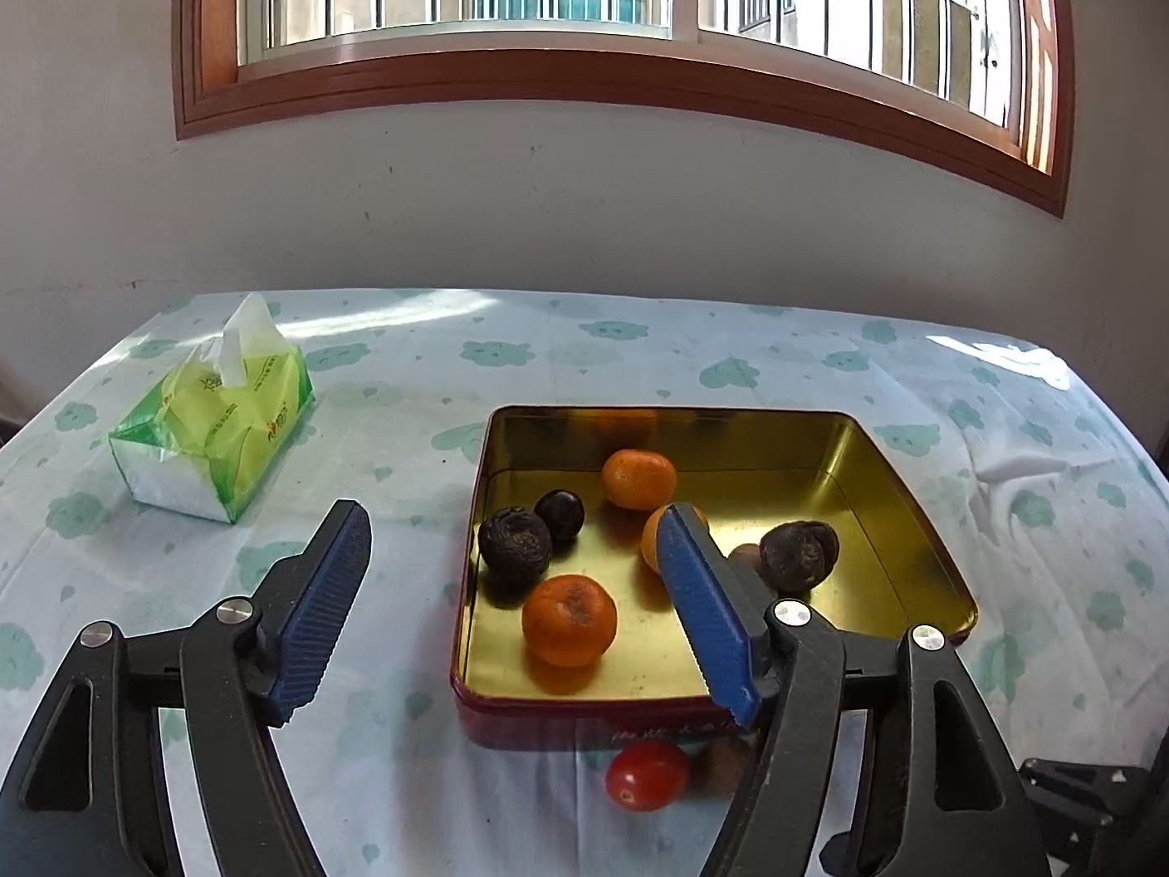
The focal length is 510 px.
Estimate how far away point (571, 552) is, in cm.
25.9
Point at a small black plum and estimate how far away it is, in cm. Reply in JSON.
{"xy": [560, 513], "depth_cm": 26.1}
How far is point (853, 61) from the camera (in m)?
0.638
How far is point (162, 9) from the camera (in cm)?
51.1
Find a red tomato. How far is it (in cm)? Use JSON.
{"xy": [646, 774], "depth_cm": 13.3}
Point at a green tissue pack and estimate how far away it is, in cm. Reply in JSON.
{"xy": [214, 430], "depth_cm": 26.2}
